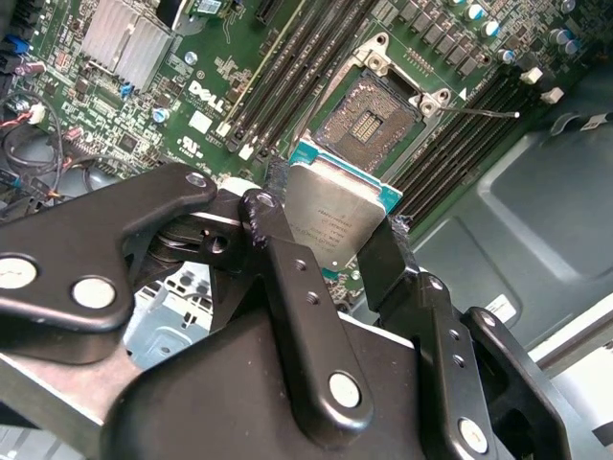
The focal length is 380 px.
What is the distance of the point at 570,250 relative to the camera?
18.6 cm

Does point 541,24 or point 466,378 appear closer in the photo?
point 466,378

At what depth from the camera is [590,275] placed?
169 mm

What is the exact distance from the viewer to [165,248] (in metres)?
0.10

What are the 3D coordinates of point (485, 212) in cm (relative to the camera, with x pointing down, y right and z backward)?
(-1.1, 12.2, -25.5)

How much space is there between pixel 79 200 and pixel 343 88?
209 millimetres

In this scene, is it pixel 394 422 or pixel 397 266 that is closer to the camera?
pixel 394 422

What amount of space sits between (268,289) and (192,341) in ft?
0.64

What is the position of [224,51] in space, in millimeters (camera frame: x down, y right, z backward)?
(-115, -53, -246)

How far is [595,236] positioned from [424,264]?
115 millimetres

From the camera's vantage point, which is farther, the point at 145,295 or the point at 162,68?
the point at 145,295

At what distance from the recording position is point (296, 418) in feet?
0.20

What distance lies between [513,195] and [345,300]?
157 mm

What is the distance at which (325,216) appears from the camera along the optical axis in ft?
0.49

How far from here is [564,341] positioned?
15.4 cm

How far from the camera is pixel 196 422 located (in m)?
0.05

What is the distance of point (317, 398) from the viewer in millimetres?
59

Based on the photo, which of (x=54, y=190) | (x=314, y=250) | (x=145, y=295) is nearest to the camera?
(x=314, y=250)

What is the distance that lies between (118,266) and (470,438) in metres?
0.07

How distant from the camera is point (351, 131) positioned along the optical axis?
26.4 centimetres

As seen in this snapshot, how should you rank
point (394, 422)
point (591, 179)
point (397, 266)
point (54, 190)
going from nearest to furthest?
point (394, 422) → point (397, 266) → point (591, 179) → point (54, 190)

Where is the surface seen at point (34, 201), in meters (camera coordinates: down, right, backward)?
(-0.017, -0.180, -0.250)

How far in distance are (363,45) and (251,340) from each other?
22.2cm
